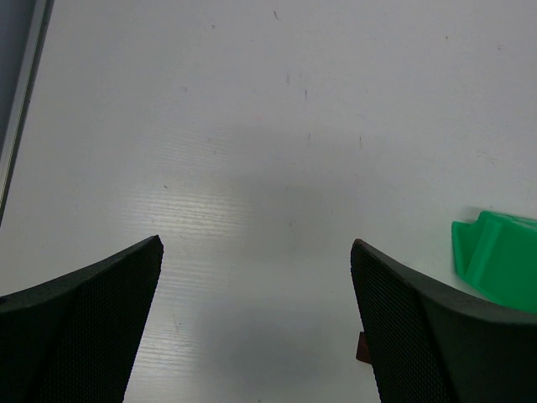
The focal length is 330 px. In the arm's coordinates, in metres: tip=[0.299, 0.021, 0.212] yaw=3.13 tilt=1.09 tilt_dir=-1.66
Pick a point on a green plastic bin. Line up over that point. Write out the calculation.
Green plastic bin: pixel (495, 248)
Going straight down, the gripper lands at: (233, 258)
Error right in the picture ~ 0.274 m
Error up in the picture ~ 0.015 m
Picture right, in the arm's axes = (cos(yaw), sin(yaw)) = (cos(3.13), sin(3.13)) = (-1.000, 0.012)
Picture up, in the arm's axes = (-sin(yaw), cos(yaw)) = (-0.012, -1.000)
Move = error right * picture right + error up * picture up = 0.274 * (-1.000, 0.012) + 0.015 * (-0.012, -1.000) = (-0.274, -0.012) m
Goal = tip + move = (0.299, 0.021) + (-0.274, -0.012) = (0.025, 0.009) m
Length of the move = sqrt((-0.274)**2 + (-0.012)**2) = 0.274 m
Lined up before moving (within 0.02 m)? 0.274 >= 0.02, so no
